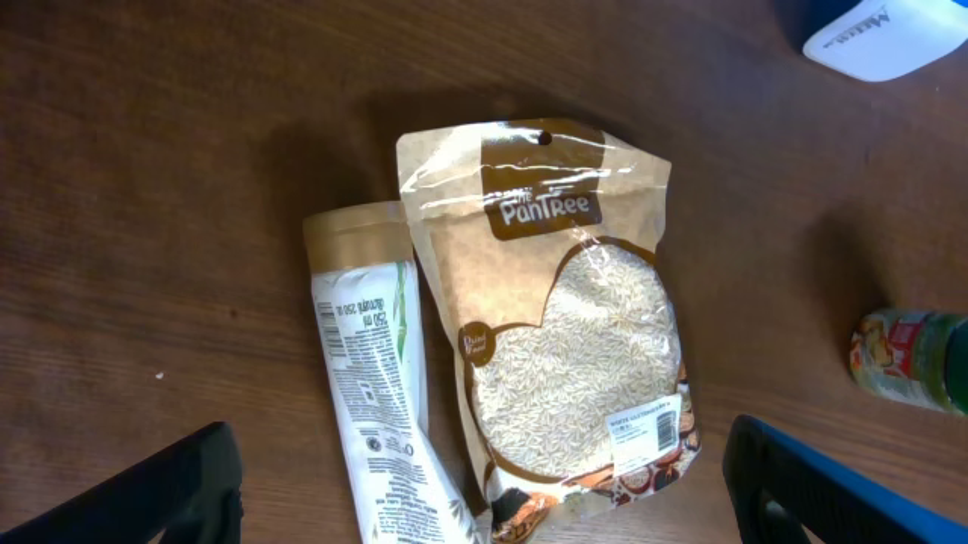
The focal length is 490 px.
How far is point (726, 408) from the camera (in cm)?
33.0
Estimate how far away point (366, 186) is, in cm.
25.9
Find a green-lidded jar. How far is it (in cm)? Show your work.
Position in the image: (909, 345)
Endpoints: (907, 402), (913, 311)
Size in the image = sqrt((913 - 907)^2 + (402 - 311)^2) = 91 px
Real size ≈ 6.2 cm
Distance from the camera = focal length * real size / size in the image = 490 * 6.2 / 91 = 33.4 cm
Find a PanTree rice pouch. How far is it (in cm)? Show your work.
Position in the image: (533, 195)
Endpoints: (519, 122), (621, 503)
Size in the image = sqrt((621 - 519)^2 + (503 - 122)^2) = 394 px
Real size ≈ 22.2 cm
Distance from the camera = focal length * real size / size in the image = 490 * 22.2 / 394 = 27.6 cm
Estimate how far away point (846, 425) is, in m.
0.364
